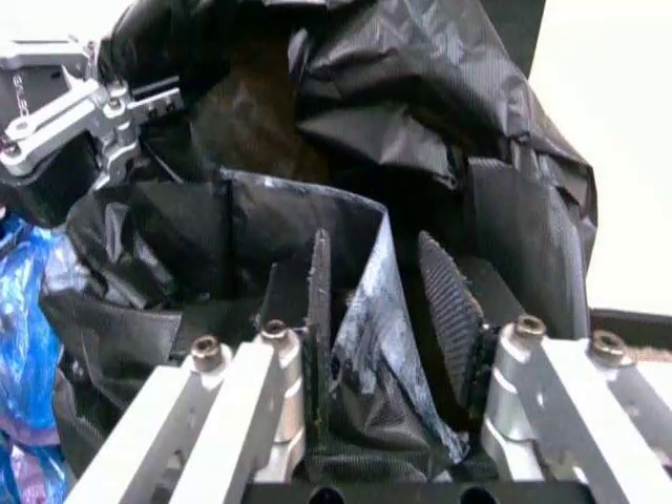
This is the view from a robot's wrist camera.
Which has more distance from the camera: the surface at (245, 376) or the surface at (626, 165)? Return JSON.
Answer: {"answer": "surface at (626, 165)"}
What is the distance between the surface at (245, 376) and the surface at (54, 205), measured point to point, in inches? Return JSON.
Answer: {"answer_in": 6.3}
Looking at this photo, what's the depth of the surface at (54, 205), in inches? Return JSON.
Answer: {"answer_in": 6.6}
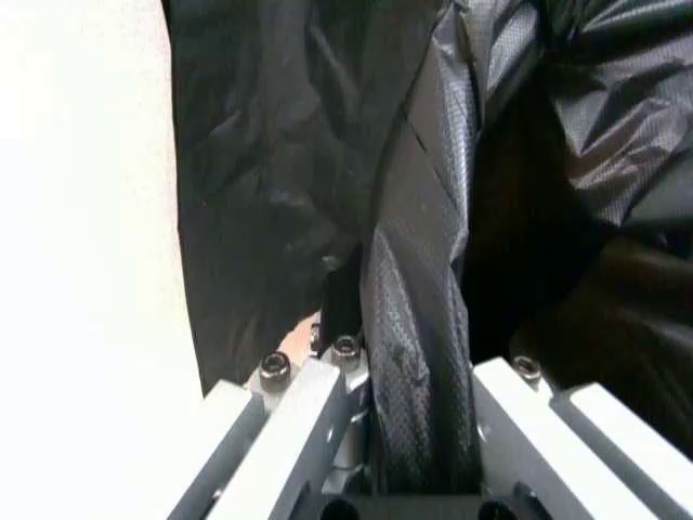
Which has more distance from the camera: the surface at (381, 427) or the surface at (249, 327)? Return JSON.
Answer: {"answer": "surface at (249, 327)"}
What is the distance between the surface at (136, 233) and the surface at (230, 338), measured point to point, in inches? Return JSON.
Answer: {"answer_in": 3.6}
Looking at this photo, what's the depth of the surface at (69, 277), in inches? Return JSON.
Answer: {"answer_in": 9.5}
